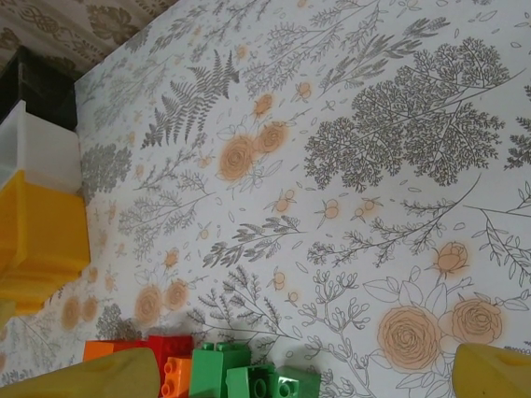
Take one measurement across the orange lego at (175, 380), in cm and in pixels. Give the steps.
Real size ≈ 3.0 cm
Edge pixels: (174, 397), (178, 357)
Apparent size = √((178 − 174)² + (397 − 357)²) = 40 px
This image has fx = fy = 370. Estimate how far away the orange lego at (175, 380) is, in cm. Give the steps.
Distance from the camera = focal length × real size ÷ apparent size = 370 × 3.0 ÷ 40 = 27.8 cm
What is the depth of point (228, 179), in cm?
34.6
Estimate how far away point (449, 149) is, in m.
0.24
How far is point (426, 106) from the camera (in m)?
0.26
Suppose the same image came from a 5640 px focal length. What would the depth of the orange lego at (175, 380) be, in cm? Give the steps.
Distance from the camera = focal length × real size ÷ apparent size = 5640 × 3.0 ÷ 40 = 423.0 cm
